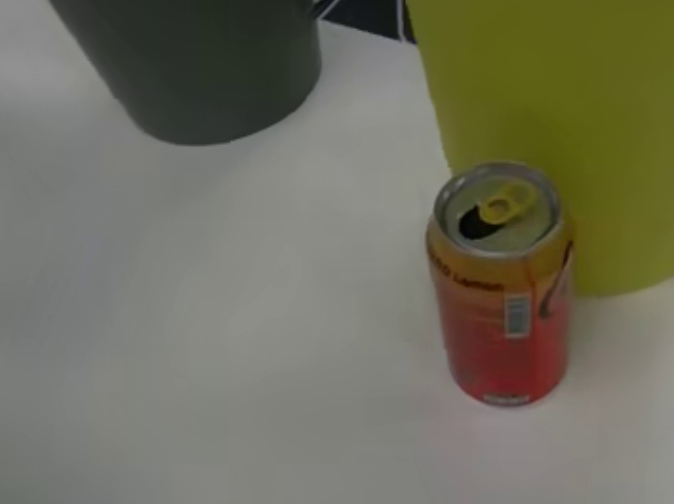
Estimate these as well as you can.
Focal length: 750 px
Grasp planning: width of the can?
A) 3 centimeters B) 6 centimeters C) 2 centimeters

B)

Tell me the distance between the camera and the can.
A) 30 centimeters B) 61 centimeters

A)

